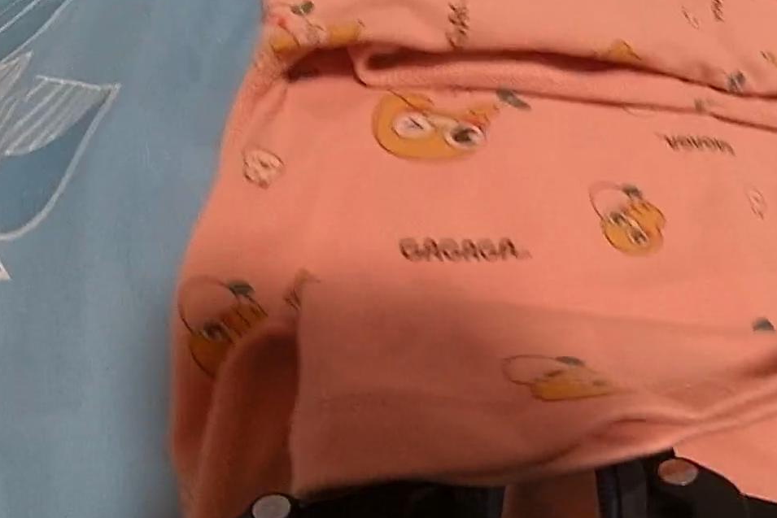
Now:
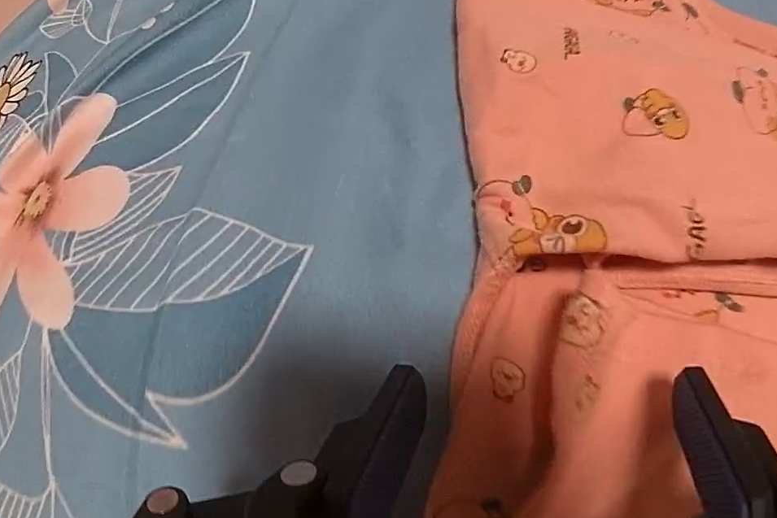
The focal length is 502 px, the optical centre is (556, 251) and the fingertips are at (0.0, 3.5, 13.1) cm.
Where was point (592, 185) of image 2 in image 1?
out of view
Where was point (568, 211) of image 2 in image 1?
[339, 20]
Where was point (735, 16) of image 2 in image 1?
out of view
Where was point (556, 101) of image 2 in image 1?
out of view
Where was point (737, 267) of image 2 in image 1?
[520, 63]
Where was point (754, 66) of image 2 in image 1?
out of view
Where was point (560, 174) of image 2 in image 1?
out of view
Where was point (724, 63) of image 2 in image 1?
out of view
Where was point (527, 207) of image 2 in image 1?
[304, 24]
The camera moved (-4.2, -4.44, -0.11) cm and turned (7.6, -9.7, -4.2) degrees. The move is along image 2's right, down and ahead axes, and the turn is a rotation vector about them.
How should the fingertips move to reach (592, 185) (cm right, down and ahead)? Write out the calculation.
Match in image 1: out of view, so can't triangulate
Depth by eye: about 15.2 cm
Right of the camera = (x - centre x) * depth / focal length = (592 - 556) * 15.2 / 502 = 1.1 cm
Down from the camera = (y - centre y) * depth / focal length = (185 - 251) * 15.2 / 502 = -2.0 cm
Offset = (right, down, depth) - fingertips = (1.1, -2.0, 15.2) - (0.0, 3.5, 13.1) = (1.1, -5.5, 2.1) cm
Between the fingers? no
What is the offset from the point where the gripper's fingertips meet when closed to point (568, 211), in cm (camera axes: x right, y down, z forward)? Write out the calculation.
Match in image 1: (339, 20)
Lens distortion: too large to triangulate
Depth by eye: about 14.7 cm
Right of the camera = (x - centre x) * depth / focal length = (568 - 556) * 14.7 / 502 = 0.4 cm
Down from the camera = (y - centre y) * depth / focal length = (211 - 251) * 14.7 / 502 = -1.2 cm
Offset = (right, down, depth) - fingertips = (0.4, -1.2, 14.7) - (0.0, 3.5, 13.1) = (0.4, -4.7, 1.6) cm
Between the fingers? no
